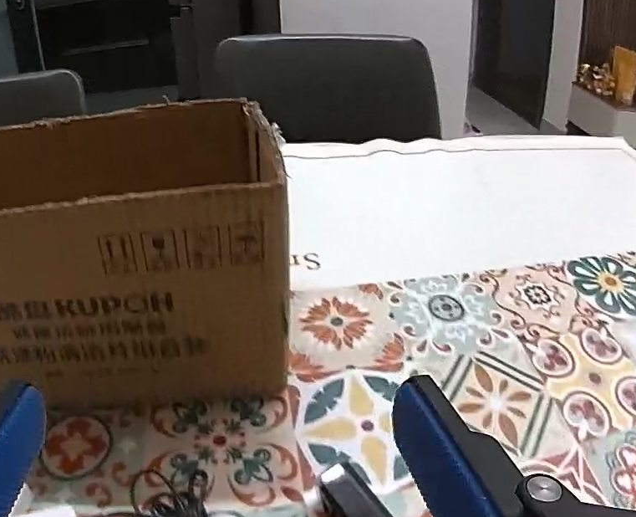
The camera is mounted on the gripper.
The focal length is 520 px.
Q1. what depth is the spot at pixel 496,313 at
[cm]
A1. 39.7 centimeters

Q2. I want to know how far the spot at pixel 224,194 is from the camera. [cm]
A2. 23.1 centimeters

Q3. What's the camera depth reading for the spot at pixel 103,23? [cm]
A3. 281.7 centimeters

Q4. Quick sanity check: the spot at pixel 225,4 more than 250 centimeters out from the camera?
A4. no

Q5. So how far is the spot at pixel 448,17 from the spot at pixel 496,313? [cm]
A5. 127.9 centimeters

